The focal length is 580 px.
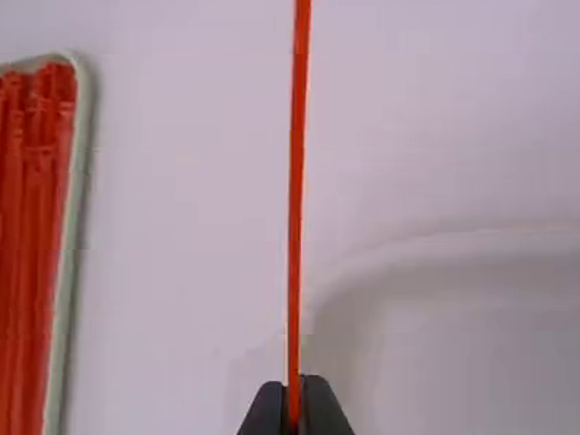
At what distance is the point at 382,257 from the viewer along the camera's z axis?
0.25m

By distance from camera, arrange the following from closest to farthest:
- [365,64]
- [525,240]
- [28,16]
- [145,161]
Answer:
[525,240] < [365,64] < [145,161] < [28,16]

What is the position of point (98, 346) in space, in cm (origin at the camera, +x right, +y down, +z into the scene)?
(-10.8, 7.3, 32.6)

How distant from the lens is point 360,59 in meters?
0.27

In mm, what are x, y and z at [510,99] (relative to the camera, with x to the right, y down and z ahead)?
(92, -49, 237)

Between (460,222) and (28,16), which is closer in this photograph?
(460,222)

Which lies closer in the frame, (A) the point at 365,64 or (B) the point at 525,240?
(B) the point at 525,240

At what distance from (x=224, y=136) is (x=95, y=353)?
14.3 cm

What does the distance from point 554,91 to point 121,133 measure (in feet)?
0.77

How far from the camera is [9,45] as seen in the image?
1.333ft

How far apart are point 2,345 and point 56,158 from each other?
0.12 metres

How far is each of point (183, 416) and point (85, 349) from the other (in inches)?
3.06

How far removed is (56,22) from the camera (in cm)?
38.6

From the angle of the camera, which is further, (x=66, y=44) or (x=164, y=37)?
(x=66, y=44)

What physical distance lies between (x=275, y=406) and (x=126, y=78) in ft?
0.99

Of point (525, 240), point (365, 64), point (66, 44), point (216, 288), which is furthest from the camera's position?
point (66, 44)

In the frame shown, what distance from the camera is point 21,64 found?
1.267 feet

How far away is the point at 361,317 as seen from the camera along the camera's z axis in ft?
0.83

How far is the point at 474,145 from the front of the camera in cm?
24.2

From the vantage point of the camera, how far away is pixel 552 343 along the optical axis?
0.708 feet

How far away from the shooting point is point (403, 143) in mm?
257

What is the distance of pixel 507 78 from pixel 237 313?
6.51 inches

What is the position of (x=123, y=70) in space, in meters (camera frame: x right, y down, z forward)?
(-0.102, -0.090, 0.348)
